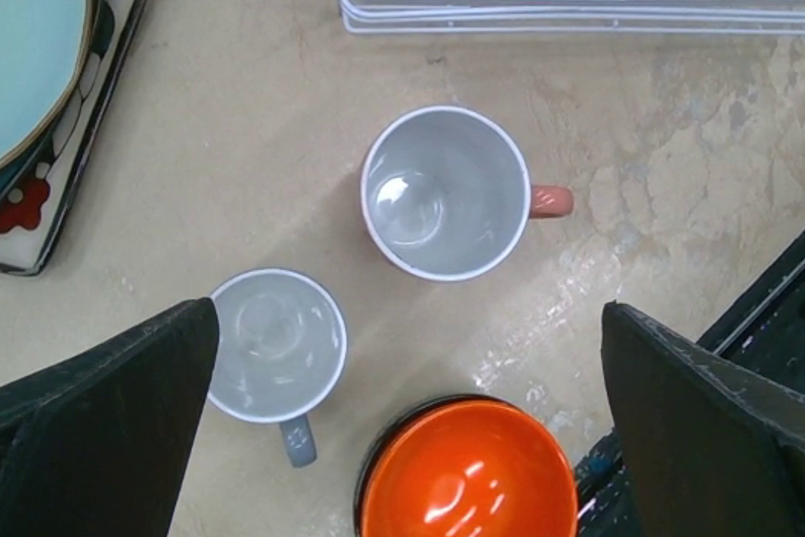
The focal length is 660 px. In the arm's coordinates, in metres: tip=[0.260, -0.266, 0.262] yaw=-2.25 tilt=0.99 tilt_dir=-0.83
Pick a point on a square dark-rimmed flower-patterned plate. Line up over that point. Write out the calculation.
Square dark-rimmed flower-patterned plate: at (3, 243)
Where the gripper would land: (331, 299)
Error right in the picture ≈ -0.168 m
Error up in the picture ≈ 0.029 m
Picture right, in the arm's axes = (cos(yaw), sin(yaw)) = (cos(-2.25), sin(-2.25)) = (-0.628, -0.778)
Picture up, in the arm's axes = (-sin(yaw), cos(yaw)) = (0.778, -0.628)
Move = error right × picture right + error up × picture up = -0.168 × (-0.628, -0.778) + 0.029 × (0.778, -0.628) = (0.128, 0.112) m
Goal = tip + move = (0.260, -0.266) + (0.128, 0.112) = (0.388, -0.154) m
Length of the move = √(0.128² + 0.112²) = 0.170 m
Lined up before the move (within 0.02 m)? 0.170 ≥ 0.02, so no
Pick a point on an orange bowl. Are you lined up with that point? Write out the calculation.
Orange bowl: at (469, 493)
Where the gripper would land: (331, 299)
Error right in the picture ≈ 0.073 m
Error up in the picture ≈ -0.102 m
Picture right, in the arm's axes = (cos(yaw), sin(yaw)) = (cos(-2.25), sin(-2.25)) = (-0.628, -0.778)
Picture up, in the arm's axes = (-sin(yaw), cos(yaw)) = (0.778, -0.628)
Move = error right × picture right + error up × picture up = 0.073 × (-0.628, -0.778) + (-0.102) × (0.778, -0.628) = (-0.125, 0.007) m
Goal = tip + move = (0.260, -0.266) + (-0.125, 0.007) = (0.135, -0.259) m
Length of the move = √((-0.125)² + 0.007²) = 0.125 m
Lined up (within 0.02 m)? 0.125 ≥ 0.02, so no
